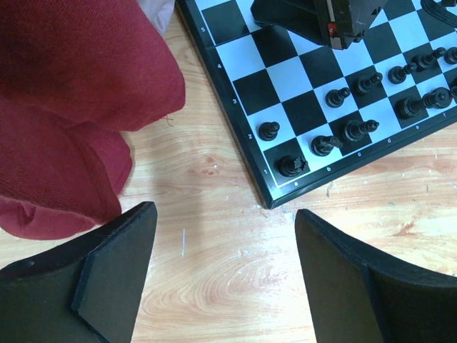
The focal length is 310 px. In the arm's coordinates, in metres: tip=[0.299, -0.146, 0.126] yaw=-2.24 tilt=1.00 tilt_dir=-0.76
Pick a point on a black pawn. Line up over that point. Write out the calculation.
Black pawn: pixel (337, 96)
Spot straight below the gripper: (206, 211)
Gap right in the image ≈ 0.105 m
Gap up in the image ≈ 0.100 m
Image right, in the arm's axes = (cos(yaw), sin(yaw)) = (cos(-2.24), sin(-2.24)) = (-0.620, -0.784)
Image up, in the arm's axes = (-sin(yaw), cos(yaw)) = (0.784, -0.620)
Move = gap right * image right + gap up * image up = 0.105 * (-0.620, -0.784) + 0.100 * (0.784, -0.620) = (0.013, -0.144) m
Goal = tip + move = (0.299, -0.146) + (0.013, -0.144) = (0.312, -0.290) m
Length of the move = sqrt(0.013^2 + (-0.144)^2) = 0.145 m
Lined up before the move (within 0.02 m)? 0.145 >= 0.02, so no
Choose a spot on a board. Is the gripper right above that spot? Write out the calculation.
Board: pixel (274, 73)
Spot straight below the gripper: (206, 211)
Gap right in the image ≈ 0.052 m
Gap up in the image ≈ 0.118 m
Image right, in the arm's axes = (cos(yaw), sin(yaw)) = (cos(-2.24), sin(-2.24)) = (-0.620, -0.784)
Image up, in the arm's axes = (-sin(yaw), cos(yaw)) = (0.784, -0.620)
Move = gap right * image right + gap up * image up = 0.052 * (-0.620, -0.784) + 0.118 * (0.784, -0.620) = (0.060, -0.114) m
Goal = tip + move = (0.299, -0.146) + (0.060, -0.114) = (0.359, -0.260) m
Length of the move = sqrt(0.060^2 + (-0.114)^2) = 0.129 m
Lined up (within 0.02 m)? 0.129 >= 0.02, so no
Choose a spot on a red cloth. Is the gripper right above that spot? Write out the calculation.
Red cloth: pixel (49, 73)
Spot straight below the gripper: (206, 211)
Gap right in the image ≈ -0.071 m
Gap up in the image ≈ 0.050 m
Image right, in the arm's axes = (cos(yaw), sin(yaw)) = (cos(-2.24), sin(-2.24)) = (-0.620, -0.784)
Image up, in the arm's axes = (-sin(yaw), cos(yaw)) = (0.784, -0.620)
Move = gap right * image right + gap up * image up = -0.071 * (-0.620, -0.784) + 0.050 * (0.784, -0.620) = (0.083, 0.025) m
Goal = tip + move = (0.299, -0.146) + (0.083, 0.025) = (0.382, -0.121) m
Length of the move = sqrt(0.083^2 + 0.025^2) = 0.087 m
Lined up (within 0.02 m)? 0.087 >= 0.02, so no
